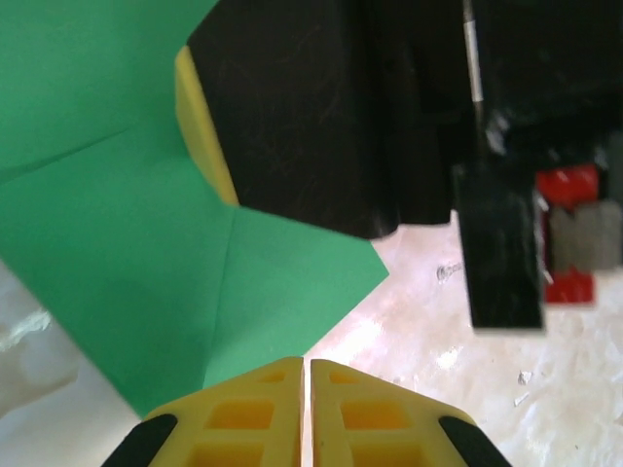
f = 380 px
need distance the paper at (117, 242) to the spot at pixel (122, 199)
Report lengths in cm.
-> 1.2cm
Can you tell how far the spot at pixel (387, 123) is from the camera?
A. 3.1cm
B. 6.7cm
C. 4.5cm
-> B. 6.7cm
Compared with the spot at pixel (343, 73), is the paper at (117, 242) closer to the camera?
A. No
B. Yes
-> A. No
